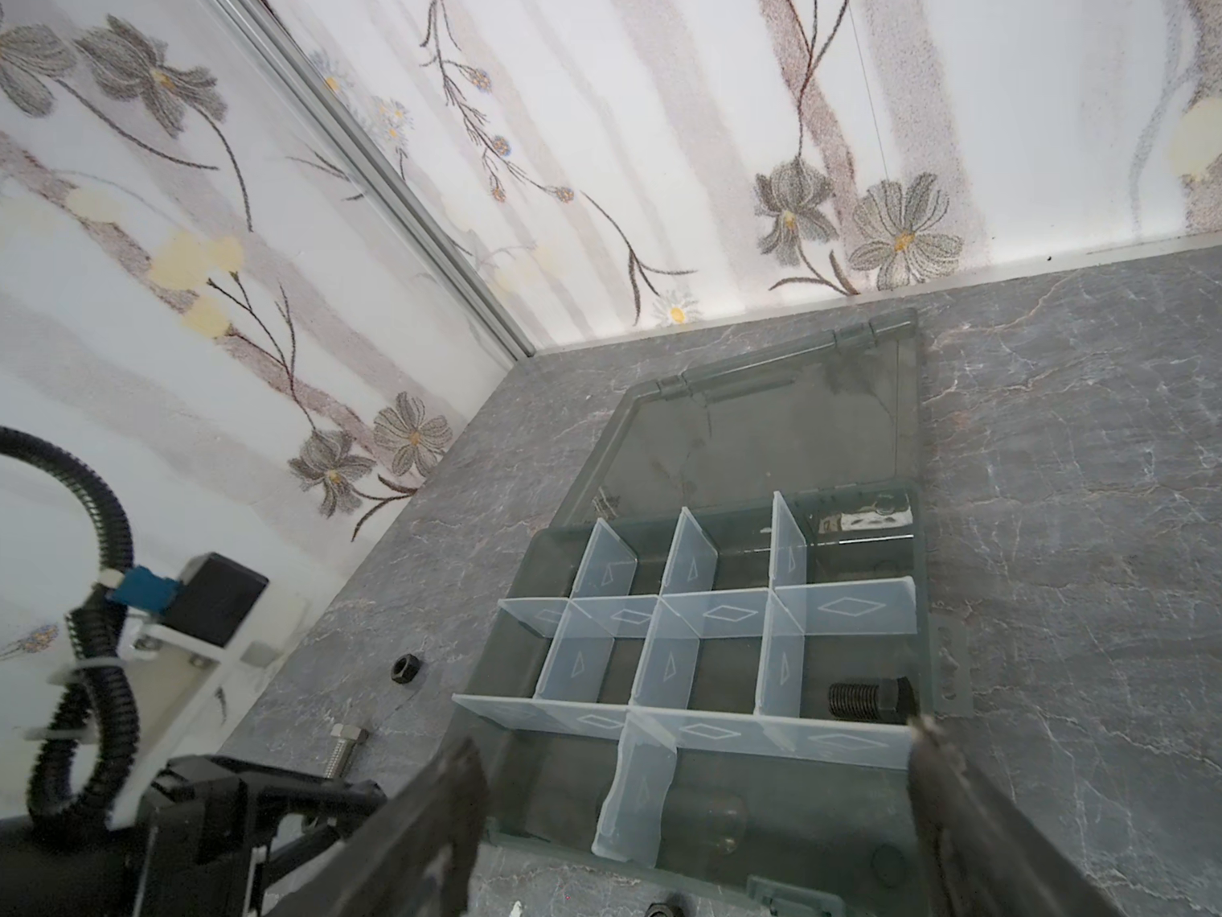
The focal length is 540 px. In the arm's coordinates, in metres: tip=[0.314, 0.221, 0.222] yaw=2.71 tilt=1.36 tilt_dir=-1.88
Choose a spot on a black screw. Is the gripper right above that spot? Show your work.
Black screw: at (871, 699)
Where the gripper would land: below the image
Offset right in the image ~ 0.003 m
Offset up in the image ~ 0.093 m
Image right, in the arm's axes = (cos(yaw), sin(yaw)) = (cos(2.71), sin(2.71)) = (-0.908, 0.418)
Image up, in the arm's axes = (-sin(yaw), cos(yaw)) = (-0.418, -0.908)
Move = offset right * image right + offset up * image up = 0.003 * (-0.908, 0.418) + 0.093 * (-0.418, -0.908) = (-0.042, -0.083) m
Goal = tip + move = (0.314, 0.221) + (-0.042, -0.083) = (0.272, 0.138) m
Distance to move = sqrt((-0.042)**2 + (-0.083)**2) = 0.093 m
Lined up (within 0.02 m)? 0.093 >= 0.02, so no
